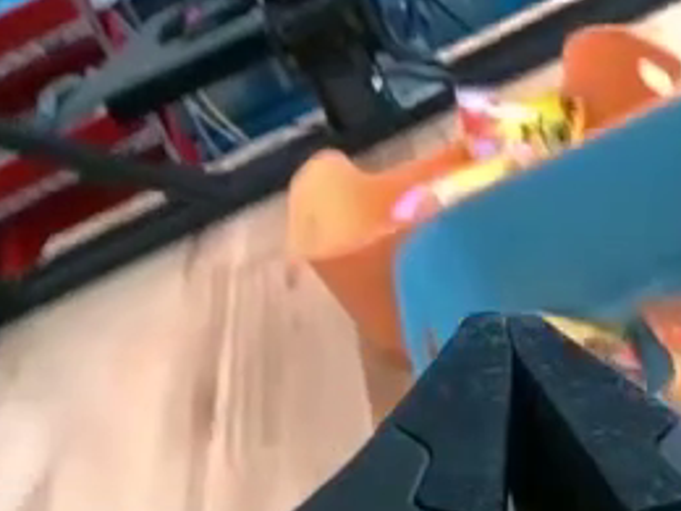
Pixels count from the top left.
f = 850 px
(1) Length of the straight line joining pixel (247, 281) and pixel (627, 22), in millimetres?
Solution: 377 mm
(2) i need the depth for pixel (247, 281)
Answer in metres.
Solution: 0.598 m
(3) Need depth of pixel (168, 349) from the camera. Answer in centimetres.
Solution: 56.7 cm
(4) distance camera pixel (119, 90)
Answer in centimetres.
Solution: 117.2 cm
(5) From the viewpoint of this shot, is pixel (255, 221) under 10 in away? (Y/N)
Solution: N
